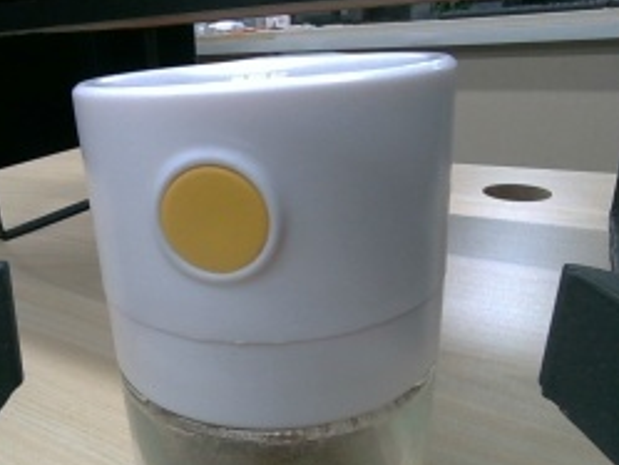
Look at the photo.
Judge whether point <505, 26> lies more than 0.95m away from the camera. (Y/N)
Y
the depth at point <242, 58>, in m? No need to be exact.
1.74
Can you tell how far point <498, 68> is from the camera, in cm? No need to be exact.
168
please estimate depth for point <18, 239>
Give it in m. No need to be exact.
0.46
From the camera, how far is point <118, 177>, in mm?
90
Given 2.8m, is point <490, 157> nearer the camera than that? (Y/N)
Y
